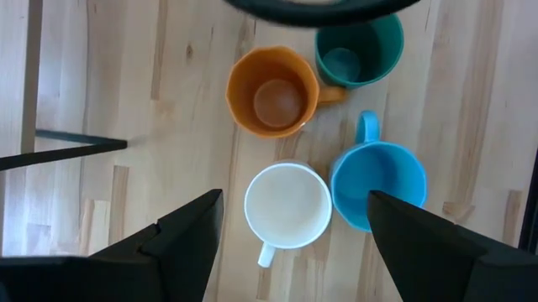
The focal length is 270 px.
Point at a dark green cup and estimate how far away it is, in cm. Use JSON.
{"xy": [359, 49], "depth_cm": 32.4}
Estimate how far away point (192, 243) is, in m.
0.076
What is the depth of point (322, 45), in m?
0.316
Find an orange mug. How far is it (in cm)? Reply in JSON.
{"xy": [275, 95], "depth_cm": 34.6}
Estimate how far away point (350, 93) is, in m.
0.343
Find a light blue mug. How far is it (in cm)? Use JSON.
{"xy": [376, 166], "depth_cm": 34.2}
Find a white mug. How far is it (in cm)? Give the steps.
Pixel: (288, 204)
Edge pixels: (250, 227), (325, 184)
Size in the image = √((325 − 250)² + (227 − 184)²) = 86 px
True size ≈ 8.6 cm
Depth = focal length × true size / size in the image = 270 × 8.6 / 86 = 27.0 cm
